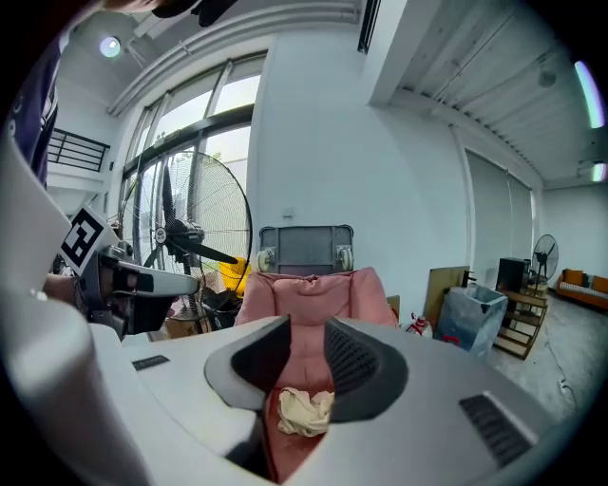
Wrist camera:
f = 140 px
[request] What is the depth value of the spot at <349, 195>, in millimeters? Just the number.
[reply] 1156
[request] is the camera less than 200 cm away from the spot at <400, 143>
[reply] Yes.
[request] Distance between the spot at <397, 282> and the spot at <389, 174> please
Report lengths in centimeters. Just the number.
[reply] 100.6
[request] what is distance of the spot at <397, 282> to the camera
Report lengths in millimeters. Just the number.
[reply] 1197
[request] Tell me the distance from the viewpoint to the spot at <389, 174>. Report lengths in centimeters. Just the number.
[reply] 112.8
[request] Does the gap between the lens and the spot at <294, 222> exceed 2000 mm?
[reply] No.
